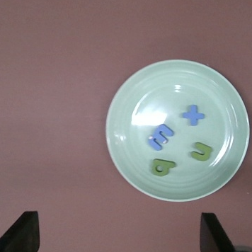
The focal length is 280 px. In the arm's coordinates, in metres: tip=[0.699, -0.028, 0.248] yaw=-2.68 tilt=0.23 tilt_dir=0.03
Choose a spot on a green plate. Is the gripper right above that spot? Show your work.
Green plate: pixel (141, 93)
Spot straight below the gripper: (164, 166)
Offset right in the image ≈ -0.032 m
Offset up in the image ≈ 0.110 m
Image right, in the arm's axes = (cos(yaw), sin(yaw)) = (cos(-2.68), sin(-2.68)) = (-0.895, -0.445)
Image up, in the arm's axes = (-sin(yaw), cos(yaw)) = (0.445, -0.895)
Move = offset right × image right + offset up × image up = -0.032 × (-0.895, -0.445) + 0.110 × (0.445, -0.895) = (0.078, -0.084) m
Goal = tip + move = (0.699, -0.028) + (0.078, -0.084) = (0.777, -0.112) m
Distance to move = √(0.078² + (-0.084)²) = 0.115 m
Lined up (within 0.02 m)? 0.115 ≥ 0.02, so no
